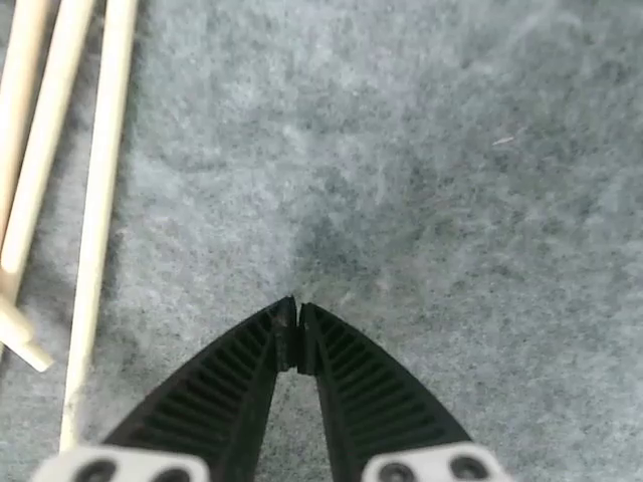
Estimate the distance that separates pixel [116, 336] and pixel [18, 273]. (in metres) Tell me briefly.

It comes to 0.030 m.

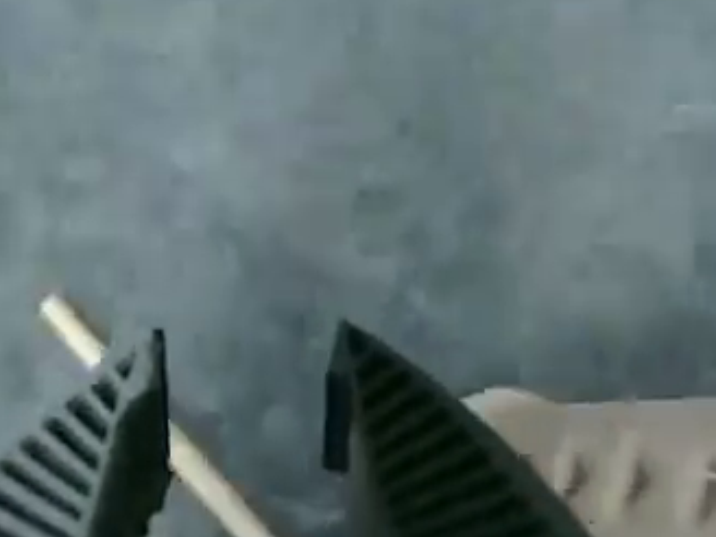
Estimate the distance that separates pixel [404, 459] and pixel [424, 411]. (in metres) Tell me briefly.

It comes to 0.009 m.

